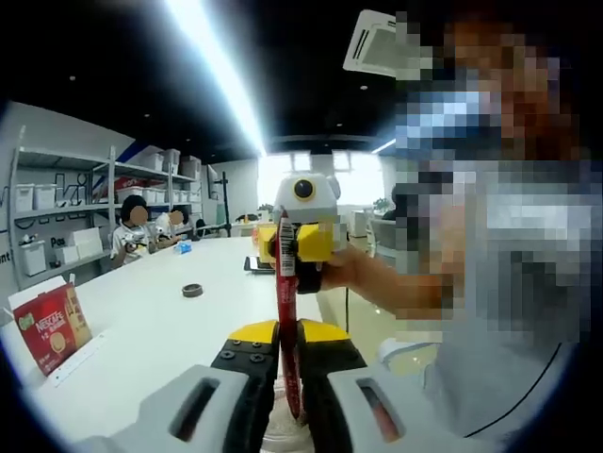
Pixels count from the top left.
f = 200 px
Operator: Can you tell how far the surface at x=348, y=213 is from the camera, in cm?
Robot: 492.7cm or so.
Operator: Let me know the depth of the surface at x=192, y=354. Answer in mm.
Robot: That's 331mm.
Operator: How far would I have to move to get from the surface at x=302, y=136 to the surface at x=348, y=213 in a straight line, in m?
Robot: That's roughly 2.209m.
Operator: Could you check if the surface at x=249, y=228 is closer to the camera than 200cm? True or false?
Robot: false
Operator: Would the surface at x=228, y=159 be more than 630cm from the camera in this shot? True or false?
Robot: false
